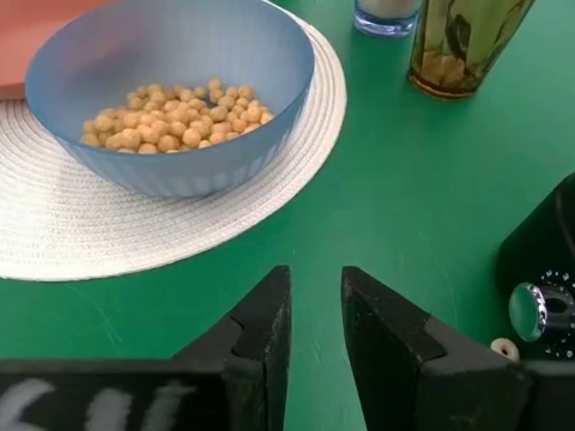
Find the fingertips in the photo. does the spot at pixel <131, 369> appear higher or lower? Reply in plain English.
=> The spot at pixel <131, 369> is lower in the photo.
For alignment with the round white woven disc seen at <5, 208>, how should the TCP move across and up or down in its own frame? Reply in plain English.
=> It's 192 mm to the left and 29 mm down in the gripper's frame.
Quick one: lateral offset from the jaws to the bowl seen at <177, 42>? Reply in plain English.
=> Roughly 89 mm to the left.
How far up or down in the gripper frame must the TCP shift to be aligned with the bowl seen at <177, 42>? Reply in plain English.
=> The bowl seen at <177, 42> is 78 mm up.
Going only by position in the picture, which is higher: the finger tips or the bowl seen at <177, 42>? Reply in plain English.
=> In the picture, the bowl seen at <177, 42> appears higher than the finger tips.
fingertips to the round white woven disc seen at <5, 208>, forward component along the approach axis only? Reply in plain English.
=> Looks like 144 mm.
